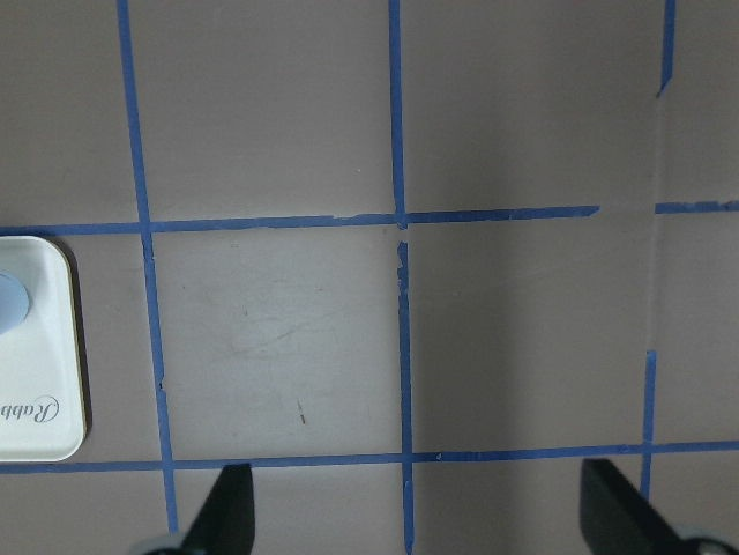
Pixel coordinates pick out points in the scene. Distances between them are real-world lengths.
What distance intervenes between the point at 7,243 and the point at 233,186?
22.1cm

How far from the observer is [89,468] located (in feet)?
1.776

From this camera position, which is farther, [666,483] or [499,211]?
[666,483]

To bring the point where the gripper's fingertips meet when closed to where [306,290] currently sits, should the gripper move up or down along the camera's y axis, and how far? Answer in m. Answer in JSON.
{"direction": "up", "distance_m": 0.047}

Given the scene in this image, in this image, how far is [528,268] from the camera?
510 millimetres

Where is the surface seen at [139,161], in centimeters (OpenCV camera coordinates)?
(-21.6, -10.9, 49.5)

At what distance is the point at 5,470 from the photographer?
541 millimetres

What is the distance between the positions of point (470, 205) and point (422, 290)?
0.303 feet

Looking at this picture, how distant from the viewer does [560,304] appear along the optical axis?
0.516 meters

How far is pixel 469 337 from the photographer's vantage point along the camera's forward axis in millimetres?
520

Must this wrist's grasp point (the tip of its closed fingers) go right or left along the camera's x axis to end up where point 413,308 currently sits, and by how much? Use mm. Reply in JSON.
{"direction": "right", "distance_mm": 27}

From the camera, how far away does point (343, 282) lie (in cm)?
51.2

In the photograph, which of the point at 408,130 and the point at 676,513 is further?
the point at 676,513

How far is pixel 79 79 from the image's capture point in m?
0.483

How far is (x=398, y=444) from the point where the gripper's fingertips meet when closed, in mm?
393

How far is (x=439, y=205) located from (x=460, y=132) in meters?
0.068

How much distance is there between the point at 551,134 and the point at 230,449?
1.423 feet

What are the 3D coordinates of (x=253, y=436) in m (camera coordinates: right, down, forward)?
(-0.119, 0.157, 0.536)

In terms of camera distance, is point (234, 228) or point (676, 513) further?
point (676, 513)

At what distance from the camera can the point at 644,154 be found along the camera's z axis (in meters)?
0.494

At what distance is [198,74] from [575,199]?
14.34 inches

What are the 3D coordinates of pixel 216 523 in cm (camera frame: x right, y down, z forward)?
(-3.4, 5.3, 11.6)

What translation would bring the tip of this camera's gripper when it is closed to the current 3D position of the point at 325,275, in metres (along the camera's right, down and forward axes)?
(-0.058, -0.061, 0.351)

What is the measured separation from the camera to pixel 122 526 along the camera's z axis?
0.551 m
